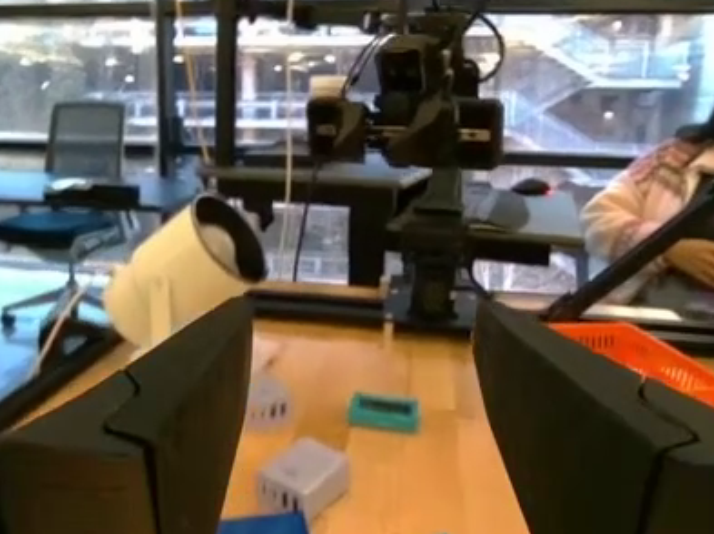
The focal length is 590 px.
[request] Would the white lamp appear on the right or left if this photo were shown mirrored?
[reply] right
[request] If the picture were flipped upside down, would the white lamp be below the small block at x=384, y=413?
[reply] yes
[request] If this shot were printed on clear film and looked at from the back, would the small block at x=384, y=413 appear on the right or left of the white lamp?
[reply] left
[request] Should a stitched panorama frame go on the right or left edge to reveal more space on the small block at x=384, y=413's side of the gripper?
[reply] right
